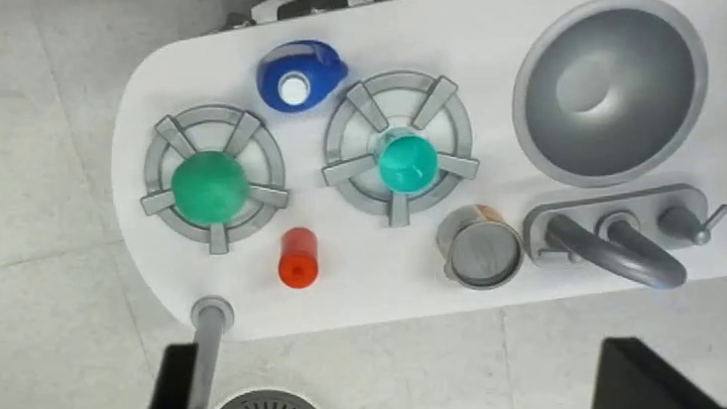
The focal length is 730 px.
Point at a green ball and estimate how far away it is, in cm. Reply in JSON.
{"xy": [209, 187], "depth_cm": 61.7}
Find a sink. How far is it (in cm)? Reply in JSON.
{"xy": [611, 89], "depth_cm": 67.2}
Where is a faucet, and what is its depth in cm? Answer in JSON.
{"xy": [629, 250], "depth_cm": 58.7}
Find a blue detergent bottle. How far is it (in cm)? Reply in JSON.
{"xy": [298, 76], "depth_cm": 55.0}
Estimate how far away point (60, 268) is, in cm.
123.7
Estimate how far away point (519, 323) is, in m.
1.26
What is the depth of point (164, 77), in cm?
65.8
